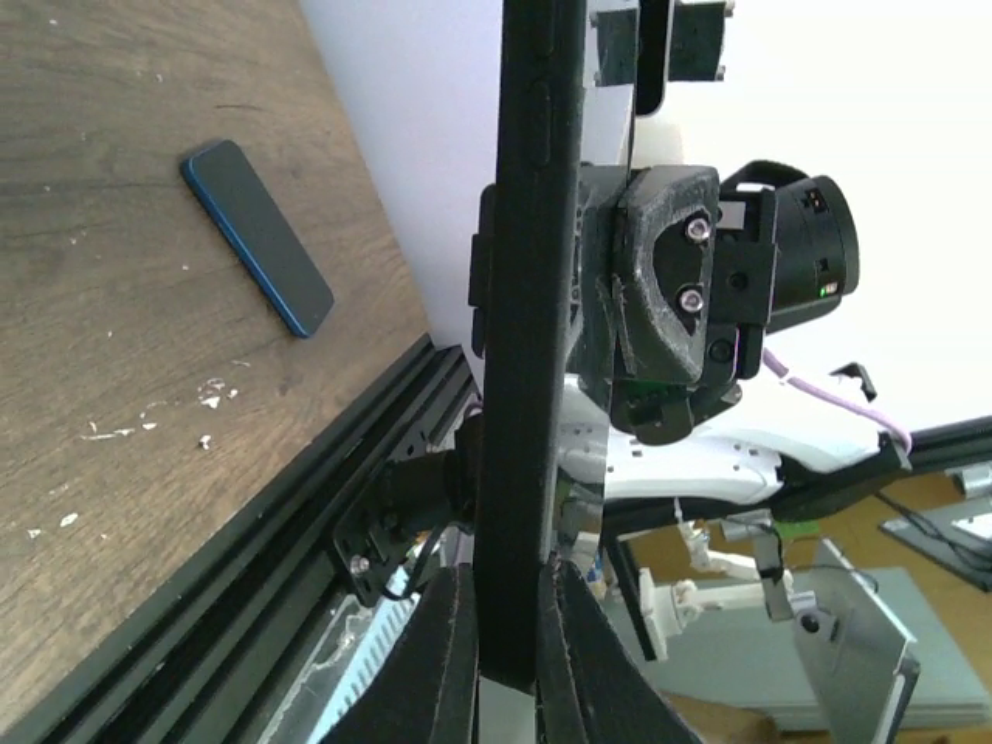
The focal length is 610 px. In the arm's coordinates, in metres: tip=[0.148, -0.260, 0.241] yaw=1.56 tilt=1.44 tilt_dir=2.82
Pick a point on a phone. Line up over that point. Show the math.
Phone: at (219, 174)
Where the gripper would land: left of the picture
Offset right in the picture ≈ 0.012 m
Offset up in the picture ≈ 0.355 m
Picture right, in the arm's axes = (cos(yaw), sin(yaw)) = (cos(1.56), sin(1.56)) = (0.011, 1.000)
Picture up, in the arm's axes = (-sin(yaw), cos(yaw)) = (-1.000, 0.011)
Move = offset right · picture right + offset up · picture up = 0.012 · (0.011, 1.000) + 0.355 · (-1.000, 0.011) = (-0.355, 0.016) m
Goal = tip + move = (0.148, -0.260) + (-0.355, 0.016) = (-0.207, -0.244) m
Length of the move = √((-0.355)² + 0.016²) = 0.355 m
Lined up to begin with (within 0.02 m)? 0.355 ≥ 0.02, so no
